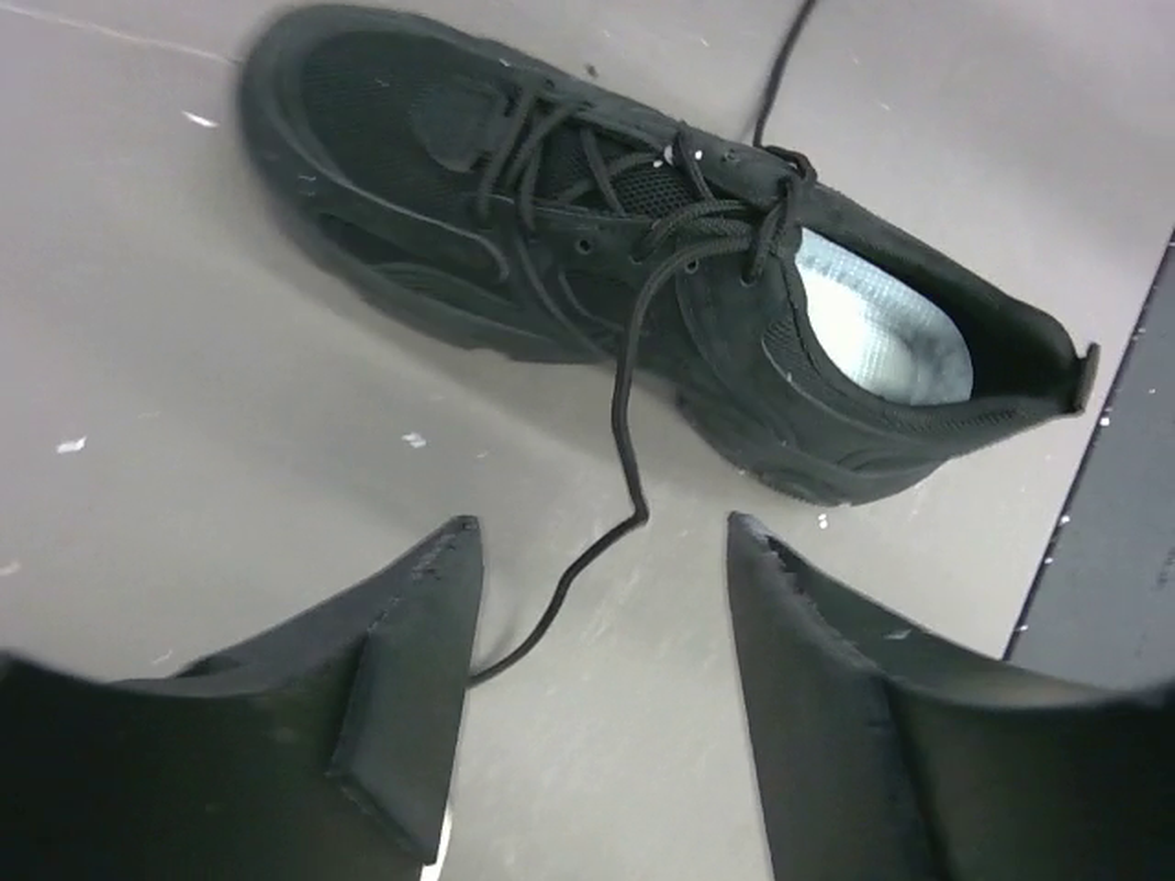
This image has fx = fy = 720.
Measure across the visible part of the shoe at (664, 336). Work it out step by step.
True size ≈ 25.9 cm
Opposite edges: (246, 64), (900, 490)
Apparent size = √((900 − 246)² + (490 − 64)²) = 781 px
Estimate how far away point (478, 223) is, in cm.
20.5
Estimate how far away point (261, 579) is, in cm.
25.5
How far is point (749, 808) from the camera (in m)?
0.297
